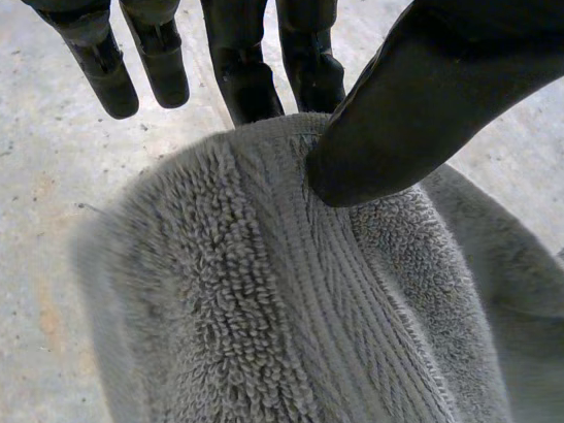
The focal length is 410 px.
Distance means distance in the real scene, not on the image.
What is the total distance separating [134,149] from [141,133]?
3.2 centimetres

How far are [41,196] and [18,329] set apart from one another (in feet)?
0.62

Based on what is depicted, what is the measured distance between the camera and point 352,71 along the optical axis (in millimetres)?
798

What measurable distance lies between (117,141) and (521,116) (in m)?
0.84

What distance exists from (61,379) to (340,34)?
0.77 metres

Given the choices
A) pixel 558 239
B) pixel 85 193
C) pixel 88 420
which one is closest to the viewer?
pixel 88 420

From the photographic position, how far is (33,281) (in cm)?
53.3

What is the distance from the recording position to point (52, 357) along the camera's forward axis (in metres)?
0.50

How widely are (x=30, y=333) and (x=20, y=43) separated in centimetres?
48.4

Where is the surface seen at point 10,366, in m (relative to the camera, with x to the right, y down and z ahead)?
(-0.326, 0.187, 0.486)

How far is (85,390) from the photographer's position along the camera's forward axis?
1.604ft

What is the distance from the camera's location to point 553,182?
830 mm

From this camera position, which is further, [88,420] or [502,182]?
[502,182]

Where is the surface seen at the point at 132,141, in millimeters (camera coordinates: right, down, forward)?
(-238, -111, 654)

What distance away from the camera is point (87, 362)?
502 mm

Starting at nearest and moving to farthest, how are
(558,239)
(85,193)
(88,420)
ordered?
(88,420) < (85,193) < (558,239)

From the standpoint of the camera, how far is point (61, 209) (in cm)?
58.4

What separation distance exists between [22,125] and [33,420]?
1.384 ft

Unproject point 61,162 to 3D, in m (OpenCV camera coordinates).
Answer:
(-0.331, -0.073, 0.616)

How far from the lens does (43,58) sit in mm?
685

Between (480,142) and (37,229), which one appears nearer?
(37,229)

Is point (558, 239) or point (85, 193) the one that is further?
point (558, 239)

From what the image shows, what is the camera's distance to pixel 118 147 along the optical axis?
2.117 ft
